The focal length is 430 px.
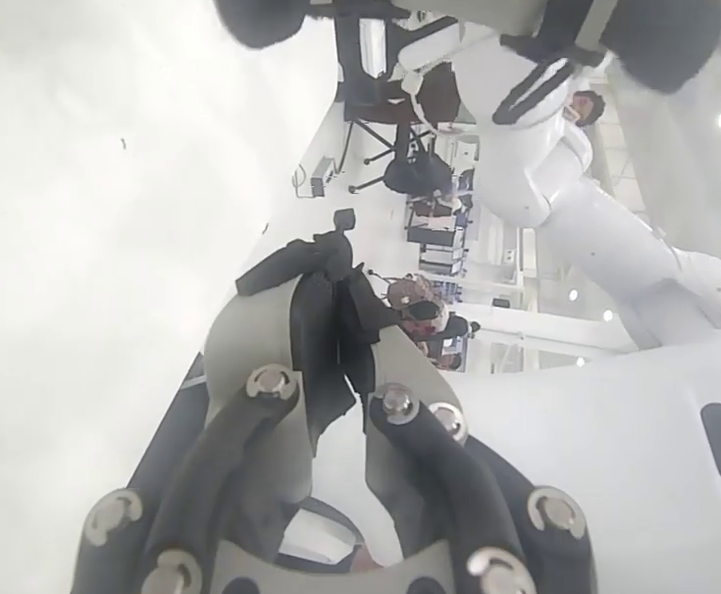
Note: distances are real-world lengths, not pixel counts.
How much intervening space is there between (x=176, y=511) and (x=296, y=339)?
0.147 feet

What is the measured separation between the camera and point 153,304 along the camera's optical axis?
0.367 metres

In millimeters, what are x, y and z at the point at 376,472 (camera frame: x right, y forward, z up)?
(3, 92, -37)

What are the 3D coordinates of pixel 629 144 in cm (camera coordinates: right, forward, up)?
(339.3, 565.9, 194.1)

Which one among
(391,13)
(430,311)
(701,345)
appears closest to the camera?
(391,13)

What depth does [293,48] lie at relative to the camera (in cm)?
56.8

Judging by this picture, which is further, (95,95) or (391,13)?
(95,95)

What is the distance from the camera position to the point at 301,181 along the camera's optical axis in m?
2.417

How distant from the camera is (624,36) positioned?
0.421 ft

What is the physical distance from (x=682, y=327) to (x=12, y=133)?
2.024 feet

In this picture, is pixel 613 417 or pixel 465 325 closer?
pixel 613 417

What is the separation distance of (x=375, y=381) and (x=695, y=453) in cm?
40.6

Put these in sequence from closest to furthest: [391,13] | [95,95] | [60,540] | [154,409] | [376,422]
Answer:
[376,422], [391,13], [95,95], [60,540], [154,409]

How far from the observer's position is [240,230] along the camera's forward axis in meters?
0.495

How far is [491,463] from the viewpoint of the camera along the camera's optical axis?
8.2cm

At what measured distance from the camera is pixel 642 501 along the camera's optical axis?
0.369 m

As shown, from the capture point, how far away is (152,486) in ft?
0.248

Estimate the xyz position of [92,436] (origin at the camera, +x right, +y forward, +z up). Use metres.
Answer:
(-0.201, 0.322, -0.104)

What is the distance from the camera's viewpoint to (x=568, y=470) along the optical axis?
15.67 inches

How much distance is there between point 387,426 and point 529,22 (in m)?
0.143

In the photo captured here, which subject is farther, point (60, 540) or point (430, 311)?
point (430, 311)

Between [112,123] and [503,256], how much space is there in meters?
5.268

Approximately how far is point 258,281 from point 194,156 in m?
0.333
